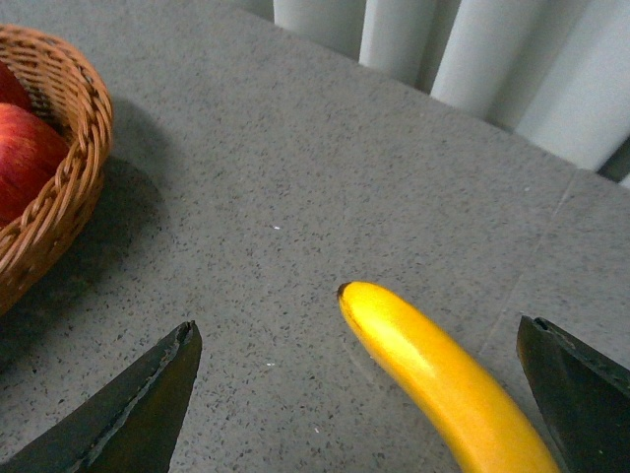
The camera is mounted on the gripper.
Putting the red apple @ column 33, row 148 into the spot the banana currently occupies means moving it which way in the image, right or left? Right.
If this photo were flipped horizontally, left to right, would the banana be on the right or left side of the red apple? Left.
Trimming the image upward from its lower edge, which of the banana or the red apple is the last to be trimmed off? The red apple.
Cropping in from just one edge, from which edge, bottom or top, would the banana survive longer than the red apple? Top.
